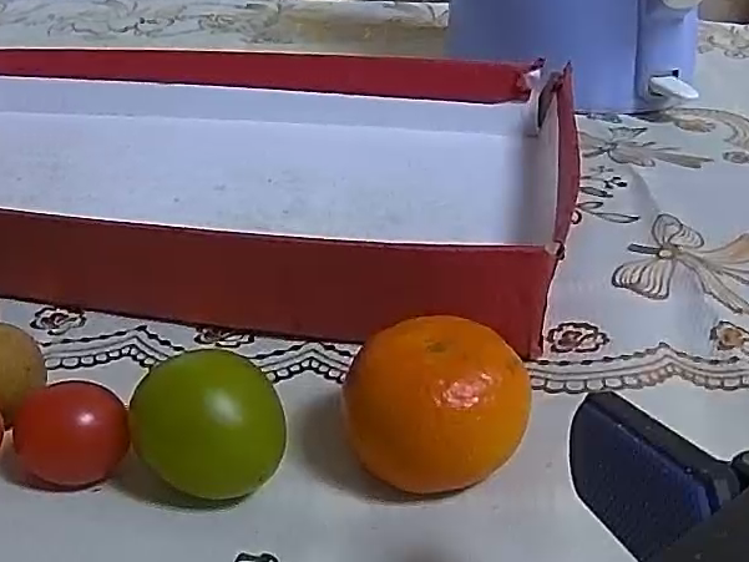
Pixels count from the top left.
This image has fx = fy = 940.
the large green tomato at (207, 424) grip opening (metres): 0.034
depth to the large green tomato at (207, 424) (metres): 0.195
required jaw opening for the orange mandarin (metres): 0.043
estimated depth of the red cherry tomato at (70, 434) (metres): 0.203
